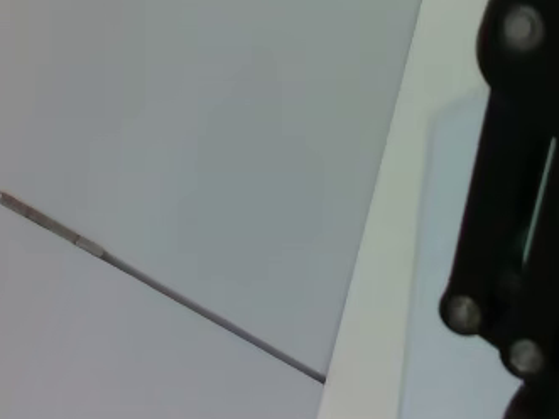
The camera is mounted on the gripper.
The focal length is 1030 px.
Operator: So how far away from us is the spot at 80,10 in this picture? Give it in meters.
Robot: 0.416 meters
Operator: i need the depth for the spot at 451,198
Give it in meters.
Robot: 0.464 meters
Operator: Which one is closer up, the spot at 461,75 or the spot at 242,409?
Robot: the spot at 242,409
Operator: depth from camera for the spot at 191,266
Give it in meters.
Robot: 0.434 meters
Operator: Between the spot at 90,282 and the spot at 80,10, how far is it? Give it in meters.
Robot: 0.110 meters
